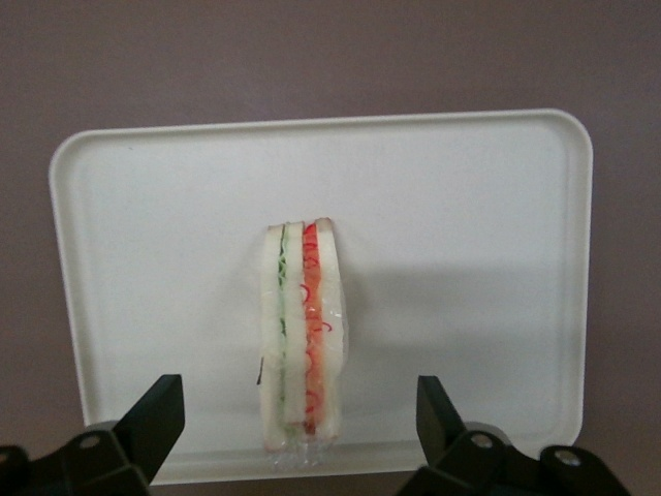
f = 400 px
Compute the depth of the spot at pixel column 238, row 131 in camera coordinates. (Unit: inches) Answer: 10.9
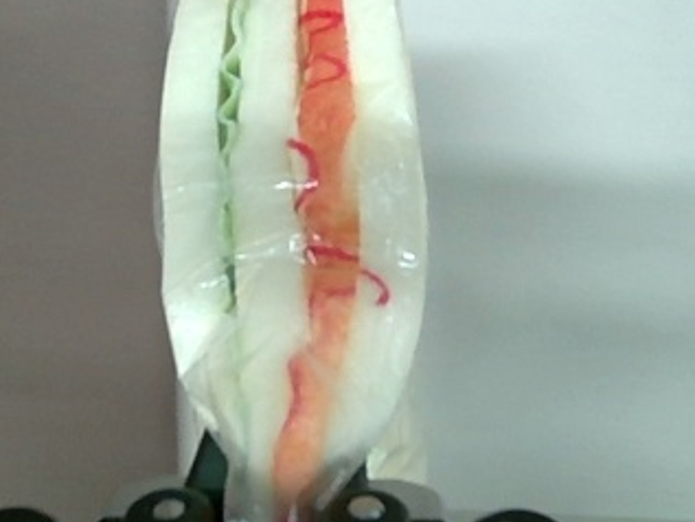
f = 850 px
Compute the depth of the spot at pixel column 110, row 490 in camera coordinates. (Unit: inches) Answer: 15.4
